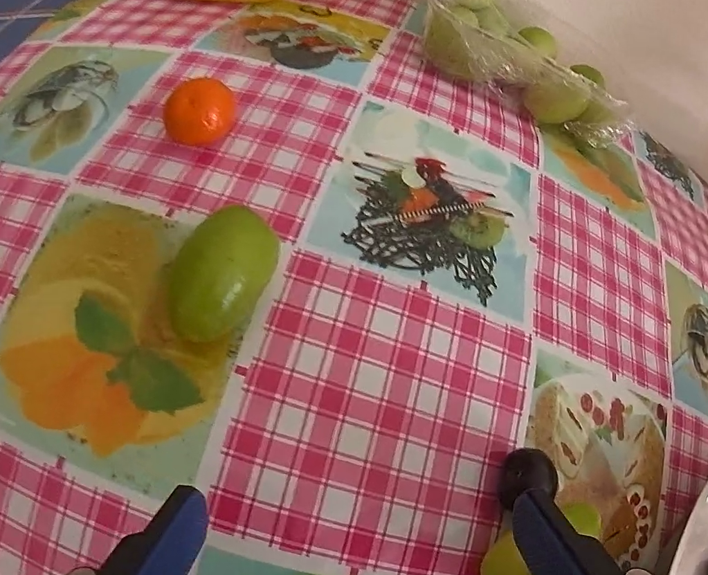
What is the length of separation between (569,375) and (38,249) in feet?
0.890

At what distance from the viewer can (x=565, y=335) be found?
0.207m

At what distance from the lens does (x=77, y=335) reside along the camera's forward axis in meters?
0.149

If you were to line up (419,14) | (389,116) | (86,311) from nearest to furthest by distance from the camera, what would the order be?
(86,311)
(389,116)
(419,14)

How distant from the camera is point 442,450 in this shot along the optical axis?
16.5 centimetres

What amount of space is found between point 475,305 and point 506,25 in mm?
281

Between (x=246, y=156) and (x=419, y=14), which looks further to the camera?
(x=419, y=14)

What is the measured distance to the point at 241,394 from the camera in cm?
15.6

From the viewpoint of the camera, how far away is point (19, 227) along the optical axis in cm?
16.3

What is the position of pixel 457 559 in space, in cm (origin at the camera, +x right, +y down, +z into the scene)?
(4.3, 10.9, 14.4)

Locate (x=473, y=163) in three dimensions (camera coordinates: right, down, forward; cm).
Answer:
(7.1, -7.8, 24.6)

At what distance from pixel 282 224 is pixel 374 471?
117mm

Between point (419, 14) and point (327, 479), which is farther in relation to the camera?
point (419, 14)

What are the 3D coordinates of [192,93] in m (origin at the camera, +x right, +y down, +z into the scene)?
(-0.077, -0.098, 0.182)

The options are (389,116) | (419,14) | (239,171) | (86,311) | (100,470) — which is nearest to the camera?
(100,470)

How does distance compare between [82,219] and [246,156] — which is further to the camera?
[246,156]

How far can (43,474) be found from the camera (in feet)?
0.396

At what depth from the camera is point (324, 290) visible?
18.5cm

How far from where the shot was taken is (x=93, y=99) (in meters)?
0.209

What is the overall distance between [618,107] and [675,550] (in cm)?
29.0

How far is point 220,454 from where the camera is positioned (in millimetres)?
143

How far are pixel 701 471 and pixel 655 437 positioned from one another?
0.064m

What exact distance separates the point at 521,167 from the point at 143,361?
0.801 ft
